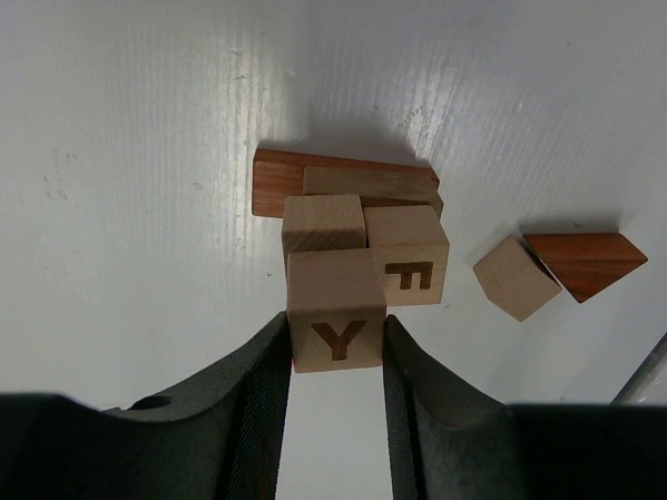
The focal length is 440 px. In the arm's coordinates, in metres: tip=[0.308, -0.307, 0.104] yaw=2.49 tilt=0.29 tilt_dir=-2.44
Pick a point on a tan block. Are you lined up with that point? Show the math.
Tan block: pixel (409, 244)
Going straight down, the gripper lands at: (337, 321)
Offset right in the image: about 0.027 m
Offset up in the image: about 0.017 m
Image right, in the arm's axes = (cos(yaw), sin(yaw)) = (cos(2.49), sin(2.49)) = (-0.795, 0.606)
Image up, in the arm's axes = (-sin(yaw), cos(yaw)) = (-0.606, -0.795)
Move = offset right * image right + offset up * image up = 0.027 * (-0.795, 0.606) + 0.017 * (-0.606, -0.795) = (-0.032, 0.003) m
New position = tip + move = (0.308, -0.307) + (-0.032, 0.003) = (0.276, -0.304) m
Length of the move = sqrt((-0.032)^2 + 0.003^2) = 0.032 m
Lined up (within 0.02 m)? 0.032 >= 0.02, so no
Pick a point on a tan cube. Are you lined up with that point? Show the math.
Tan cube: pixel (513, 278)
Going straight down, the gripper lands at: (337, 321)
Offset right in the image: about 0.094 m
Offset up in the image: about -0.035 m (as if seen from straight overhead; perspective puts the point's pixel above the landing spot)
Image right, in the arm's axes = (cos(yaw), sin(yaw)) = (cos(2.49), sin(2.49)) = (-0.795, 0.606)
Image up, in the arm's axes = (-sin(yaw), cos(yaw)) = (-0.606, -0.795)
Move = offset right * image right + offset up * image up = 0.094 * (-0.795, 0.606) + (-0.035) * (-0.606, -0.795) = (-0.054, 0.085) m
New position = tip + move = (0.308, -0.307) + (-0.054, 0.085) = (0.254, -0.222) m
Length of the move = sqrt((-0.054)^2 + 0.085^2) = 0.101 m
Lined up (within 0.02 m)? 0.101 >= 0.02, so no
